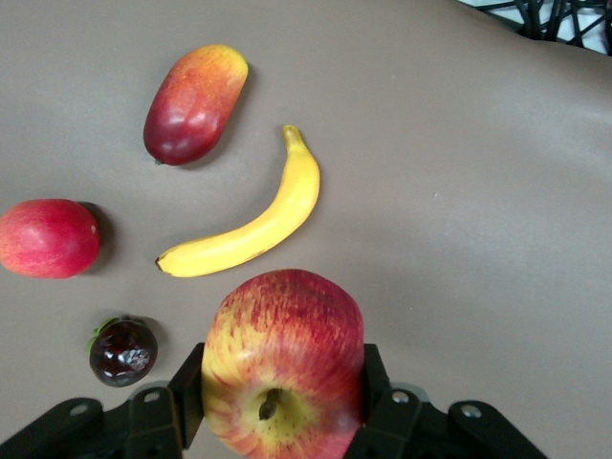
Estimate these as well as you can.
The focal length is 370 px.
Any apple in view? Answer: yes
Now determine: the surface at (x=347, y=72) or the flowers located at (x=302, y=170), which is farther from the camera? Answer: flowers not visible
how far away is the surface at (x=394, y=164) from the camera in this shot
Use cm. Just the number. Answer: 38.3
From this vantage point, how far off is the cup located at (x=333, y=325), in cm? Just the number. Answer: no cup visible
